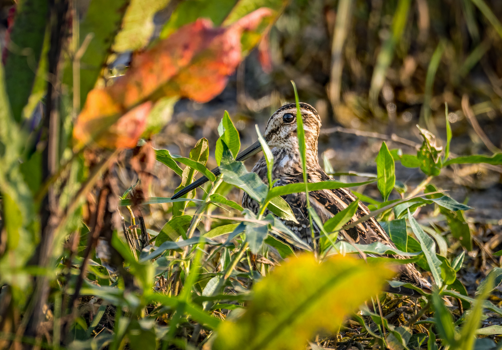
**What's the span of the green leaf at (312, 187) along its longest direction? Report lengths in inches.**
2.2 in.

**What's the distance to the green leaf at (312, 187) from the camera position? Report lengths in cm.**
37.1 cm.

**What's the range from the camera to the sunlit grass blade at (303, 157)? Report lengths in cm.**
36.0 cm.

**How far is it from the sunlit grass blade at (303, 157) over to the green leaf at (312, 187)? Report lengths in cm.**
2.0 cm.

